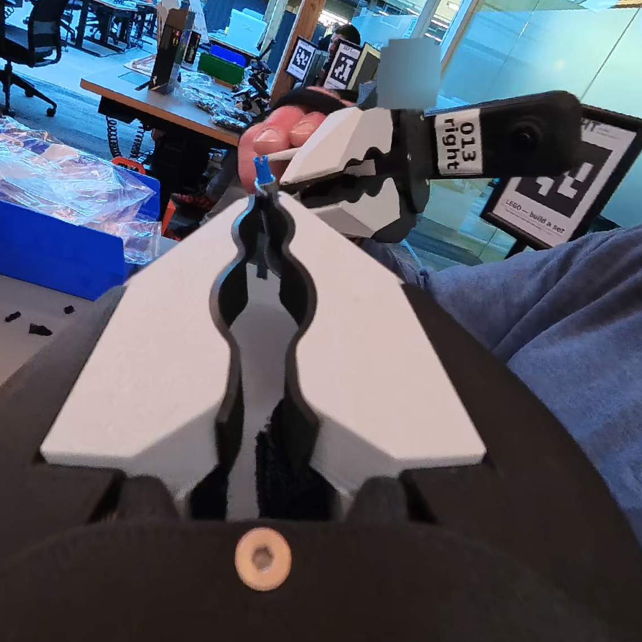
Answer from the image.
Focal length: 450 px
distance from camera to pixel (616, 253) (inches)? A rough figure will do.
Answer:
16 inches
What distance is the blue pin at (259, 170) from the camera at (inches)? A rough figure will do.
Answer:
6 inches
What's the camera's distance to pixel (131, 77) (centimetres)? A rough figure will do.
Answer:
170 centimetres
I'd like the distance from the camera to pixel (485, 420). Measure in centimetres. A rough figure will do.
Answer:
8 centimetres
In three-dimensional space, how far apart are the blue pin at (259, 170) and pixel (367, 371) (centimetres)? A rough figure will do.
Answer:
9 centimetres
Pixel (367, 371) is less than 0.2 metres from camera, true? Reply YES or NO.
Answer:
YES
